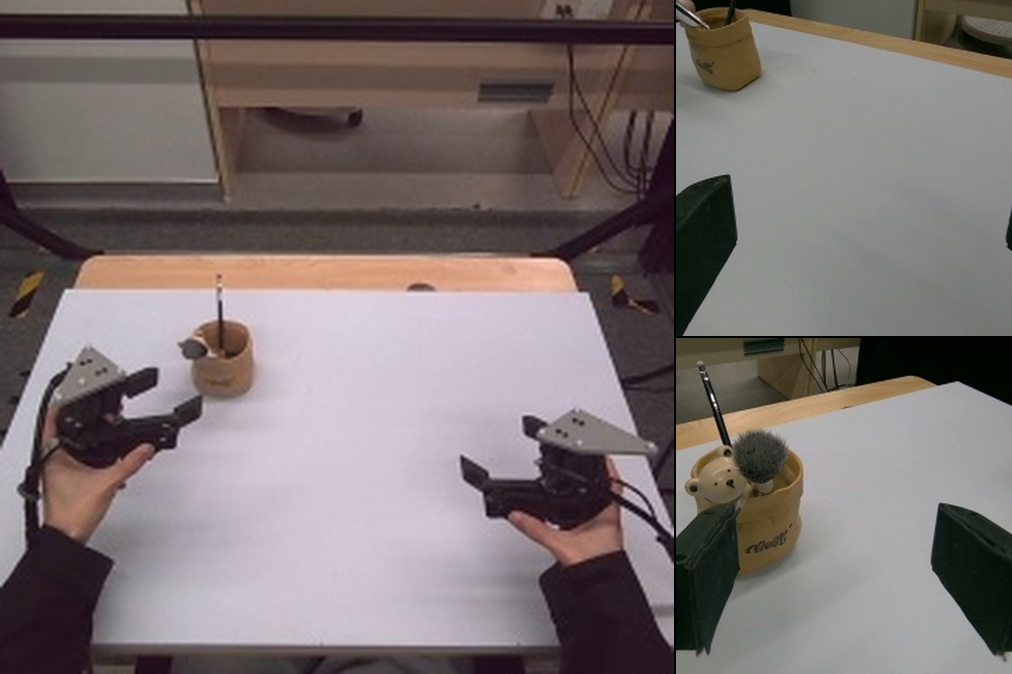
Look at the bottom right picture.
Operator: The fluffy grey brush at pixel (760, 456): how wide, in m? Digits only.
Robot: 0.023
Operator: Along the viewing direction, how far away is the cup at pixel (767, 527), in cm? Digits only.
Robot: 21.0
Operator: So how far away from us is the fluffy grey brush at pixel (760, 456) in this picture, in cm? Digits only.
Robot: 13.6
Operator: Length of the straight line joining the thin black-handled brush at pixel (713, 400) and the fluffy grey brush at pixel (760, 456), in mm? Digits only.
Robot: 108
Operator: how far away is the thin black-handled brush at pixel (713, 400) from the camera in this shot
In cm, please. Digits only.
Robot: 21.7
